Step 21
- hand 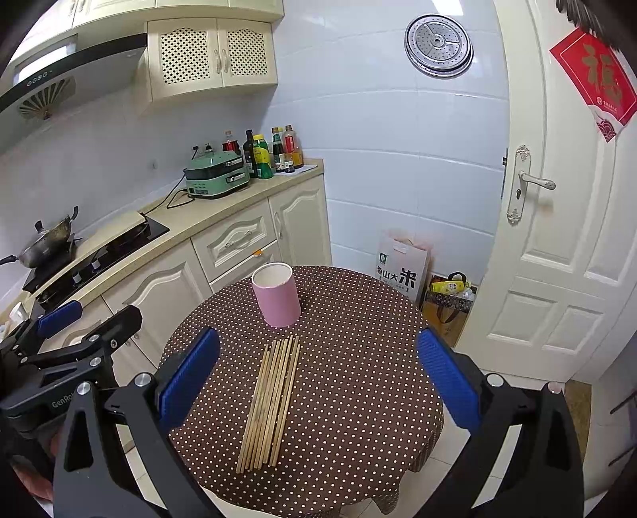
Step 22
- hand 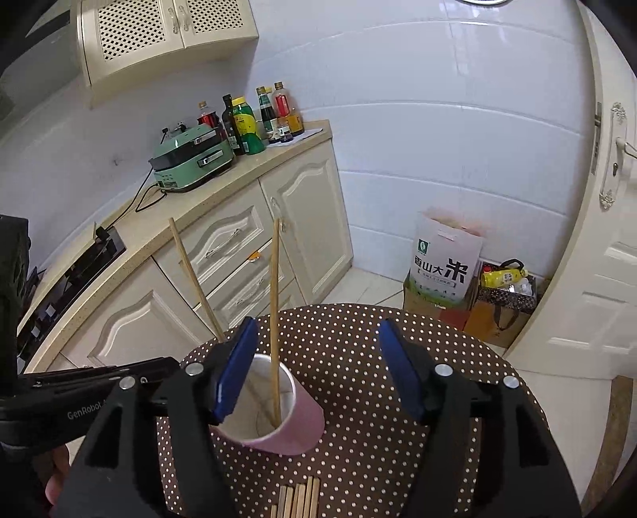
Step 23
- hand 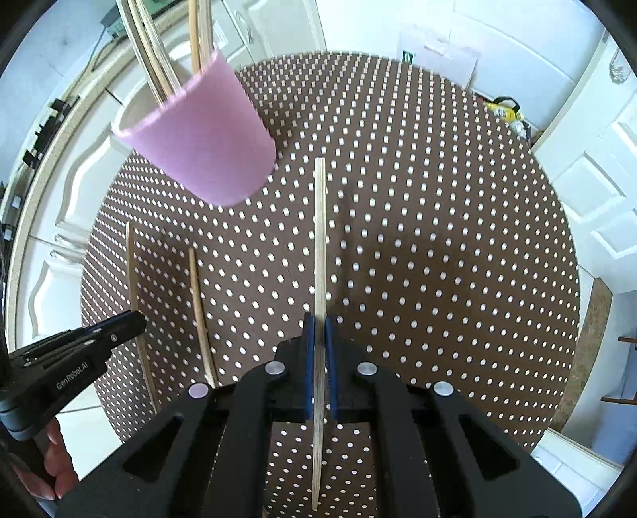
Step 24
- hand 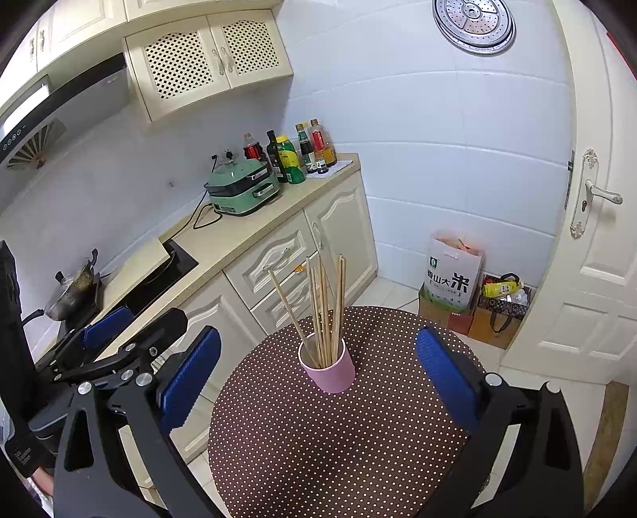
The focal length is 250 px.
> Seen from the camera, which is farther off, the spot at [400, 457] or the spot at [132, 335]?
The spot at [132, 335], it's more distant.
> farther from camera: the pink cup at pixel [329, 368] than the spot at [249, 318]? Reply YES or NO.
NO.
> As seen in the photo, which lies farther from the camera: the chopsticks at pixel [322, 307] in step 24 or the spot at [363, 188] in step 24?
It's the spot at [363, 188] in step 24.
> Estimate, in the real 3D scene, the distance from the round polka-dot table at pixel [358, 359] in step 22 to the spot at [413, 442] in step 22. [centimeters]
I get 12.4 cm.
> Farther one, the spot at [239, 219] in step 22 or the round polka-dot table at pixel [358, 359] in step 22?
The farther one is the spot at [239, 219] in step 22.
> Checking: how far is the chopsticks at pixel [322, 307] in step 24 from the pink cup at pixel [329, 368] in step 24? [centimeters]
My estimate is 10.1 cm.
